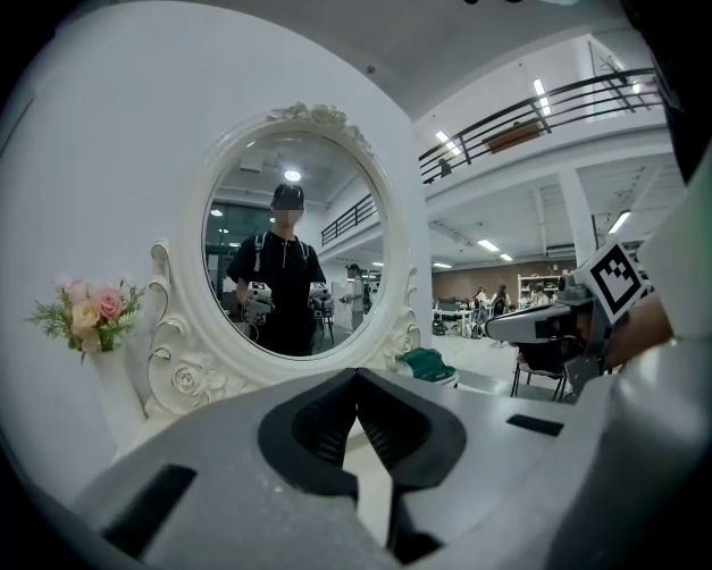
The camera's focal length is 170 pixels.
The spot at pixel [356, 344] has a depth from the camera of 40.9 centimetres.
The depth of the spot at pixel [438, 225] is 369.3 centimetres.
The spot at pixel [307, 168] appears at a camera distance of 39.0 centimetres.
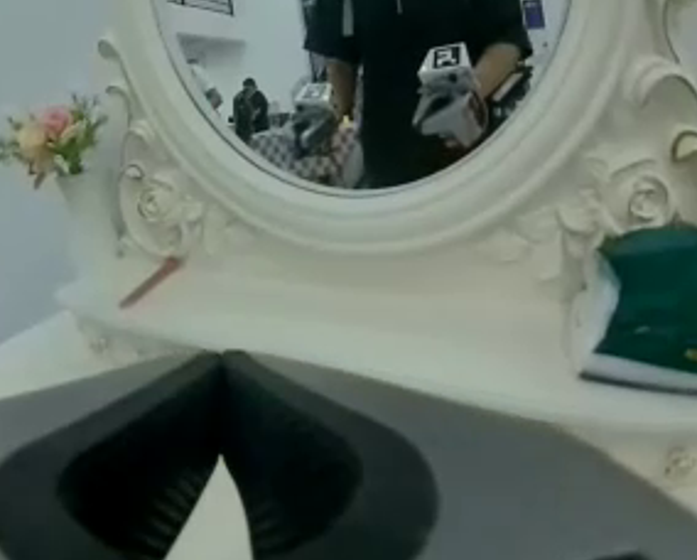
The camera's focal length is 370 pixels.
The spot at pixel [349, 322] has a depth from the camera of 36.8 centimetres.
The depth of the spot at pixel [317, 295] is 40.8 centimetres.
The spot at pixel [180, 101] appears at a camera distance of 36.2 centimetres.
